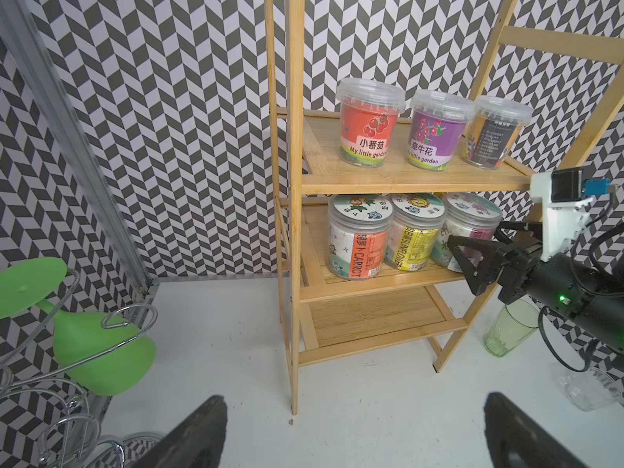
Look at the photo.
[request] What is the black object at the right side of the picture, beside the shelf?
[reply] A robotic arm with a gripper
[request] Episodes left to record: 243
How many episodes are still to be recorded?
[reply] 243 episodes
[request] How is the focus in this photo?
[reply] The shelf and its tubs are fairly sharp, but the dark shapes at the bottom edge are blurry.
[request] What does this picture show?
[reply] A black robotic gripper reaches toward a wooden shelf holding labelled tubs, set on a pale surface in front of a black, white and grey patterned backdrop.
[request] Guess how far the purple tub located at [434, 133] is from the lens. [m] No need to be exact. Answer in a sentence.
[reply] The purple tub located at [434, 133] has a depth from the camera of 0.26 m.
